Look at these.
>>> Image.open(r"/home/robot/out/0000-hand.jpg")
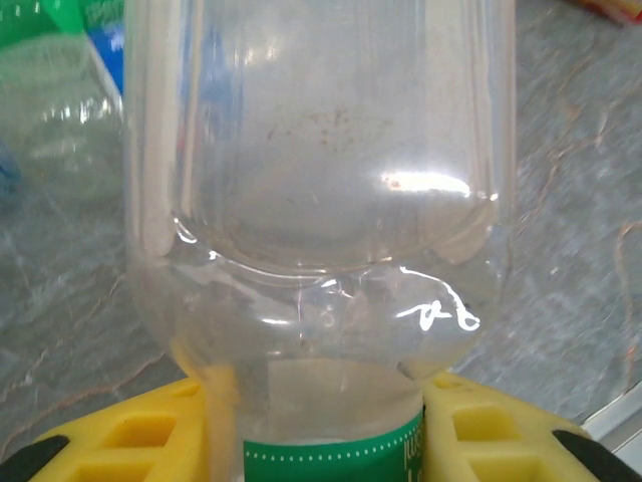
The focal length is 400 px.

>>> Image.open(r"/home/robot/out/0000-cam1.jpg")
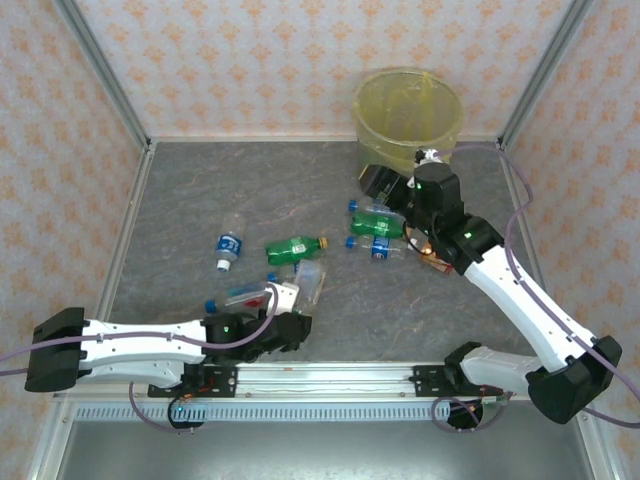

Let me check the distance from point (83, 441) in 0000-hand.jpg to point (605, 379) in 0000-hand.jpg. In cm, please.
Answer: approx. 25.3 centimetres
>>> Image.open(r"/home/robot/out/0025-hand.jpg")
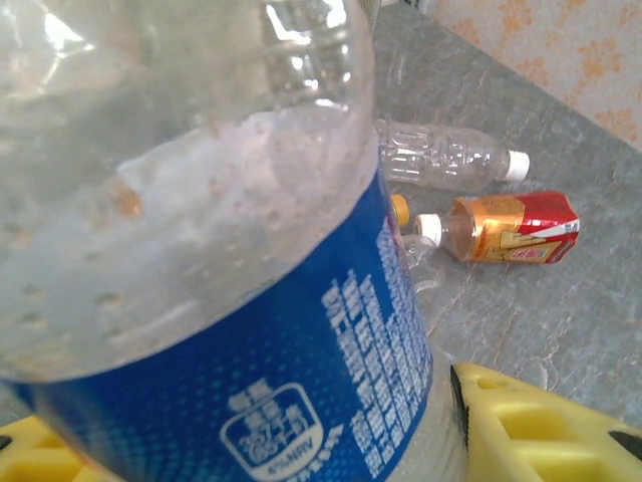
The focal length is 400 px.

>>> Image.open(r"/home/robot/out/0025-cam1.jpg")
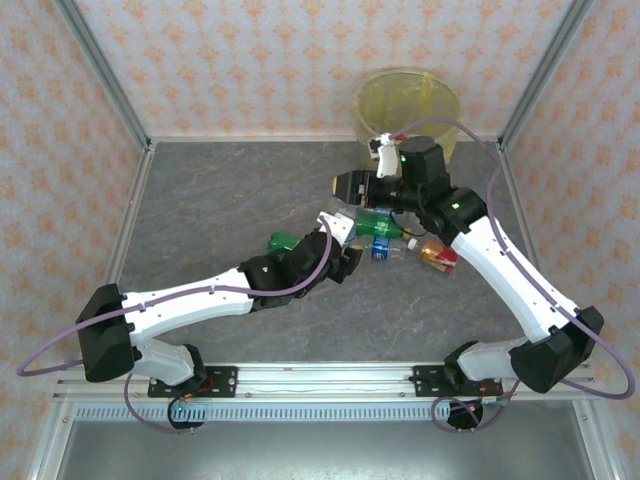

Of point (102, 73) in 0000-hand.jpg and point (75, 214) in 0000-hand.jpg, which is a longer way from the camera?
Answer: point (75, 214) in 0000-hand.jpg
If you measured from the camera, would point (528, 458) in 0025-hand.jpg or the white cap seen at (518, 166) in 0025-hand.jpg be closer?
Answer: point (528, 458) in 0025-hand.jpg
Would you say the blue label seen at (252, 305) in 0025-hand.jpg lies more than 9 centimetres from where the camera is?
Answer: nope
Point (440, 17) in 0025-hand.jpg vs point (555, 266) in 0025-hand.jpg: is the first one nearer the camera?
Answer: nope
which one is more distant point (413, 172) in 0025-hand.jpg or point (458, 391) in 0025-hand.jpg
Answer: point (413, 172) in 0025-hand.jpg
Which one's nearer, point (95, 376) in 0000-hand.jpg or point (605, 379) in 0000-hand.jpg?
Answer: point (95, 376) in 0000-hand.jpg
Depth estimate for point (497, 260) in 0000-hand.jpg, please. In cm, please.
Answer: approx. 22.1 centimetres
